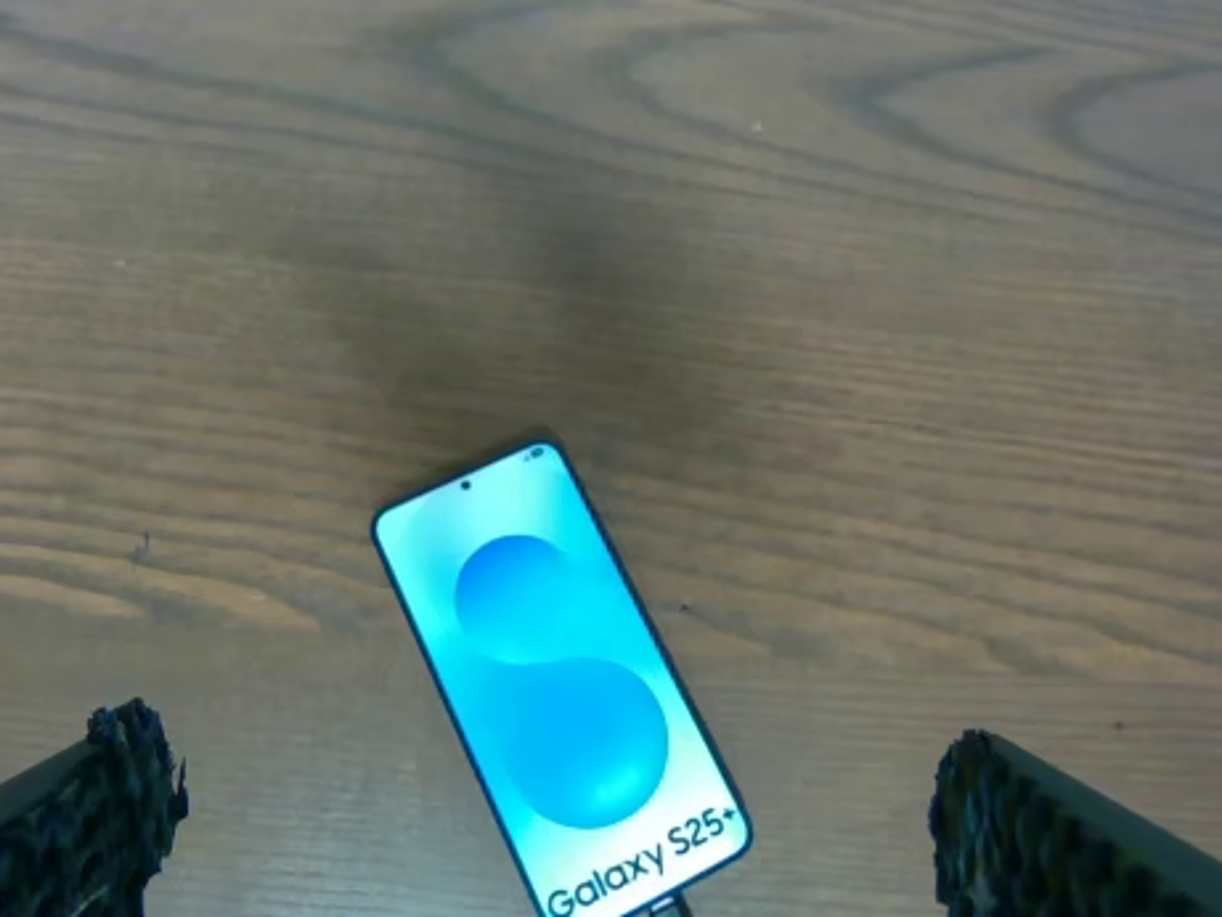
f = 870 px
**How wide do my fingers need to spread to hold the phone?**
0.074 m.

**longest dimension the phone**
0.155 m.

